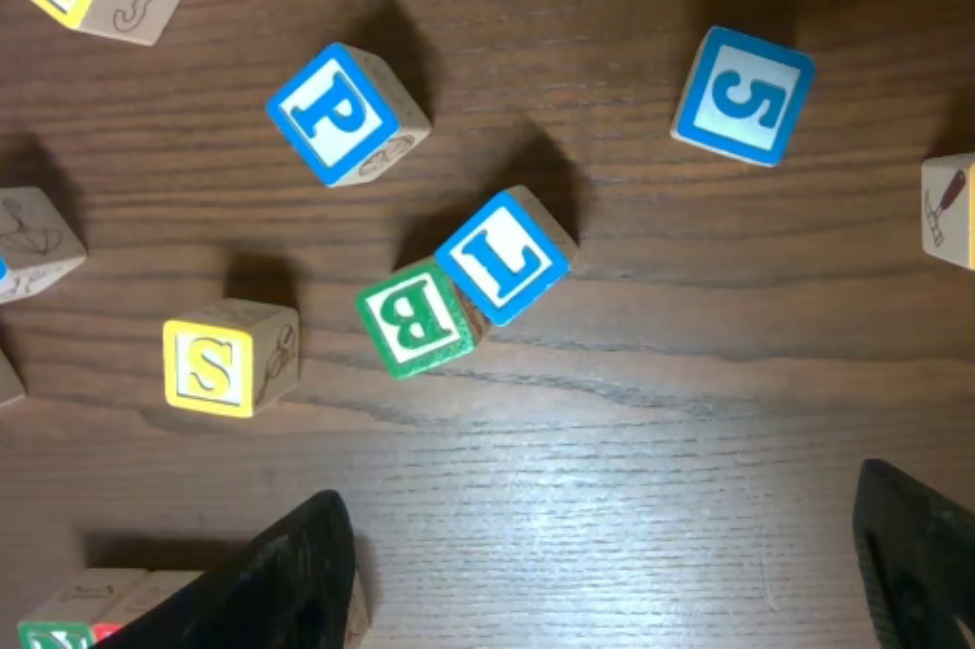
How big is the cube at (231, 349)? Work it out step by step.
Real size ~ 4.0 cm
Edge pixels: (231, 300), (231, 415)
Apparent size = 415 - 300 = 115 px
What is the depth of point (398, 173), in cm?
20.9
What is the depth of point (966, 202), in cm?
17.0
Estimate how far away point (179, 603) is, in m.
0.064
